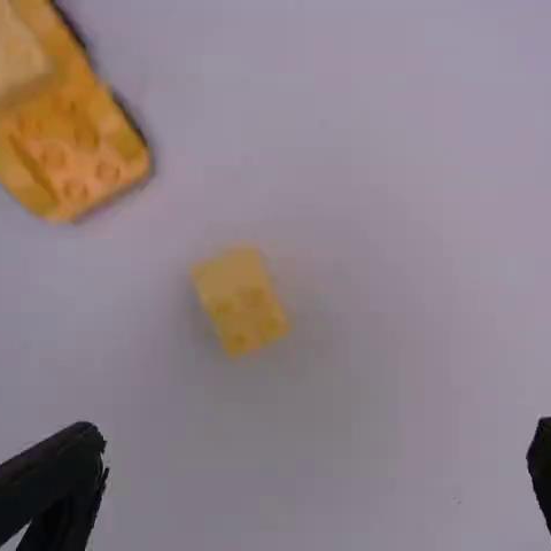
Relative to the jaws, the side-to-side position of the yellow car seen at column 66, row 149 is 4 in left.
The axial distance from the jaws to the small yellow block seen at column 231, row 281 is 5 in.
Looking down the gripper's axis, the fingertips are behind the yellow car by 5 in.
